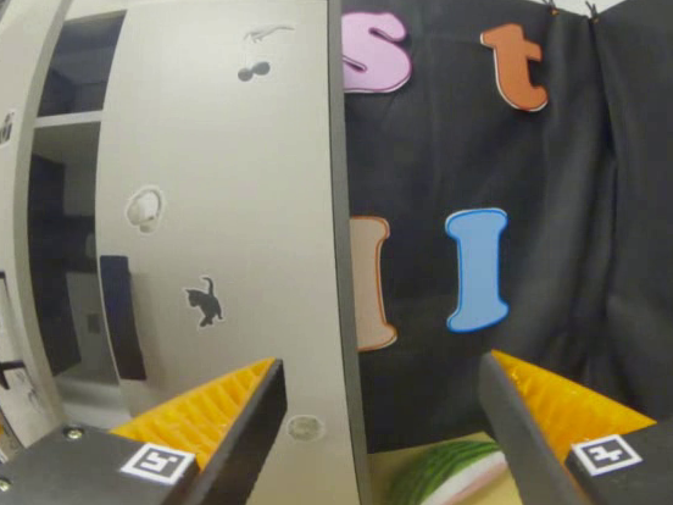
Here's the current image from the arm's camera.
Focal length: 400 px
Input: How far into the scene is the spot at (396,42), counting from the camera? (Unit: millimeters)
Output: Depth: 731mm.
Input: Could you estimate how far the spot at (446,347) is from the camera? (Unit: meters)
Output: The camera is 0.876m from the spot at (446,347).
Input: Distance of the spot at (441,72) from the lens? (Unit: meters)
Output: Roughly 0.756m from the viewpoint.
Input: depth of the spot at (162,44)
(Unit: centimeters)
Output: The depth is 36.5cm.
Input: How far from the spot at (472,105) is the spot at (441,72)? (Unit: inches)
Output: Just about 4.4in.
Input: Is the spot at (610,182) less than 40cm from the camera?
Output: No.
